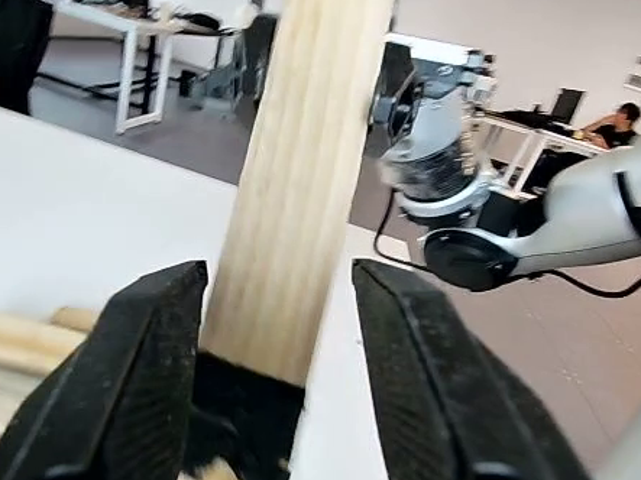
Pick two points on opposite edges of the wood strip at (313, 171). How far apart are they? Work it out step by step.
Real size ~ 3.0 cm
Edge pixels: (247, 155), (355, 182)
Size in the image = sqrt((355 - 247)**2 + (182 - 155)**2) = 111 px
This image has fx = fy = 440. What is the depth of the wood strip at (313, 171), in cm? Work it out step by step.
Distance = focal length * real size / size in the image = 440 * 3.0 / 111 = 11.9 cm
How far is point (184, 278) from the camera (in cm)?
8.5
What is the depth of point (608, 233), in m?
0.31
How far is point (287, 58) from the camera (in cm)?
12.1
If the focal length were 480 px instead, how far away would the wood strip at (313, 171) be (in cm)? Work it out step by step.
Distance = focal length * real size / size in the image = 480 * 3.0 / 111 = 13.0 cm
